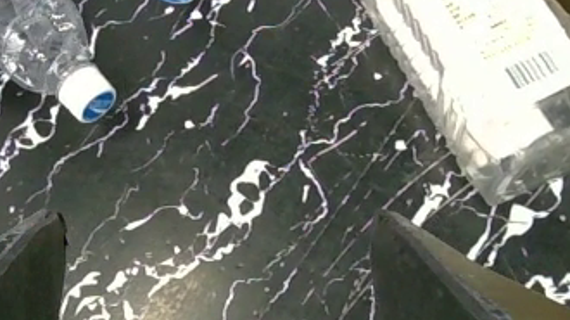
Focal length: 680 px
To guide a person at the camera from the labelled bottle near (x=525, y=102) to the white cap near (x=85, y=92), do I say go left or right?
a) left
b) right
a
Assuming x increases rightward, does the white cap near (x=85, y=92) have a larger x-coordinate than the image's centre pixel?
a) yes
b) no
b
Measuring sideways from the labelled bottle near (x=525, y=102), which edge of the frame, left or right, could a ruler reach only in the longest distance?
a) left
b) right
a
